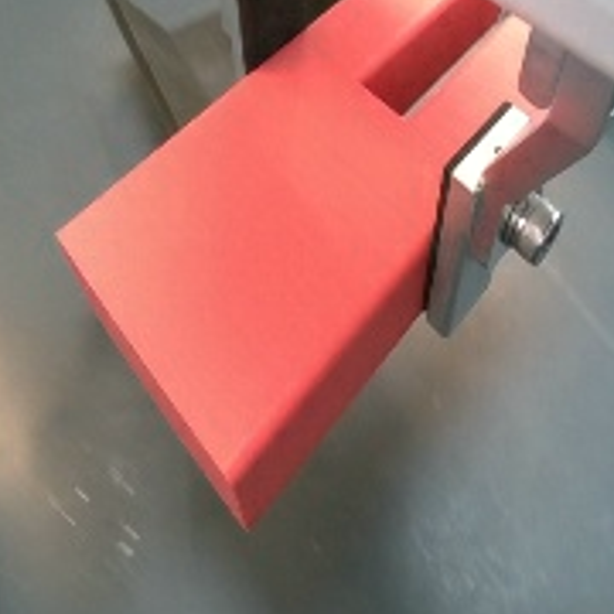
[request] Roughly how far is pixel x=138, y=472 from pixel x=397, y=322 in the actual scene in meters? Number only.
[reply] 0.123
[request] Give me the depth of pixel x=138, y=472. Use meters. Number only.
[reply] 0.207
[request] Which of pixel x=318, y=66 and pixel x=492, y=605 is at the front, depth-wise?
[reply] pixel x=318, y=66
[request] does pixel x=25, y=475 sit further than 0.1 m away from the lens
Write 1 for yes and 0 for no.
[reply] 1
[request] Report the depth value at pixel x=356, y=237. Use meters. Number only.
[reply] 0.126
